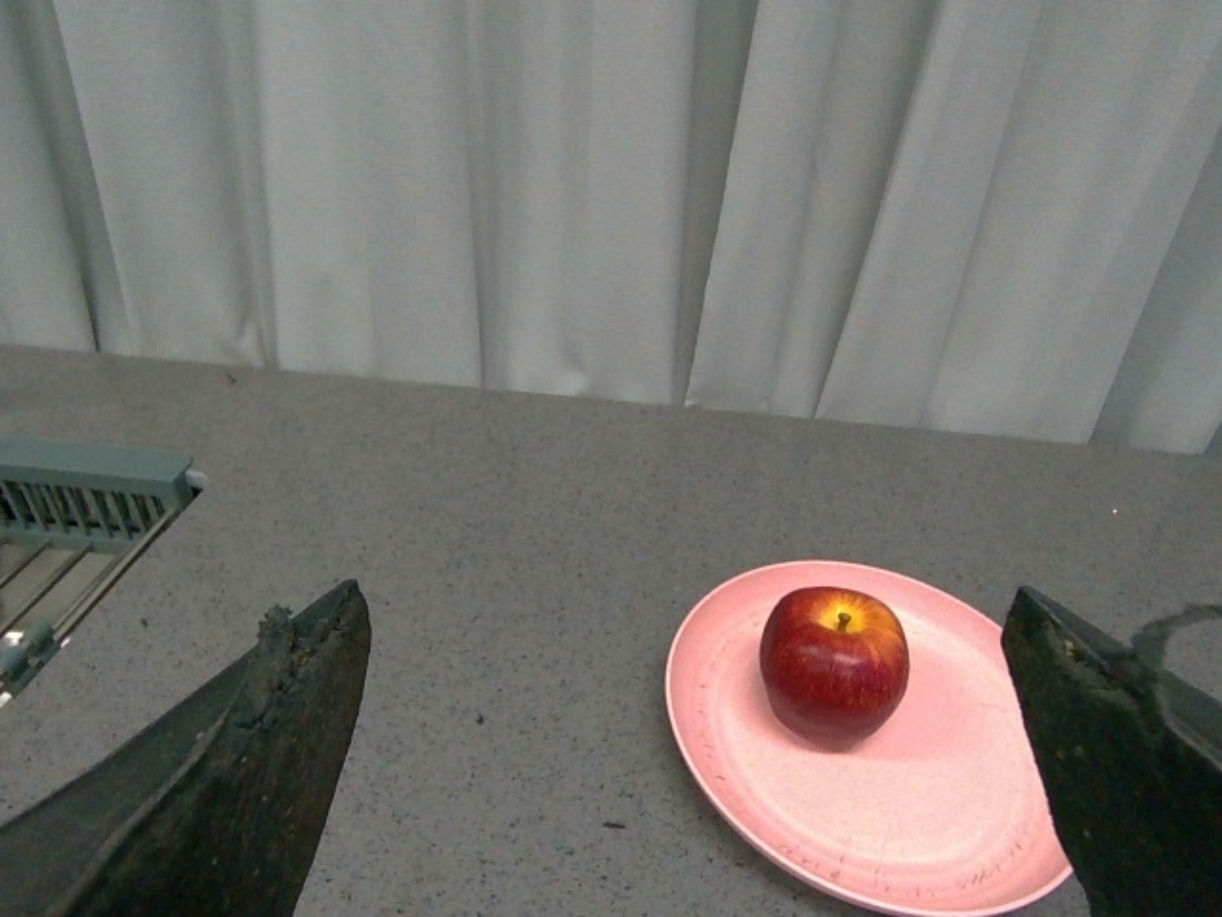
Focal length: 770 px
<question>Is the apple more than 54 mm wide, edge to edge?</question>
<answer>Yes</answer>
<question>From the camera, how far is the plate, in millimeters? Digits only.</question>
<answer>382</answer>
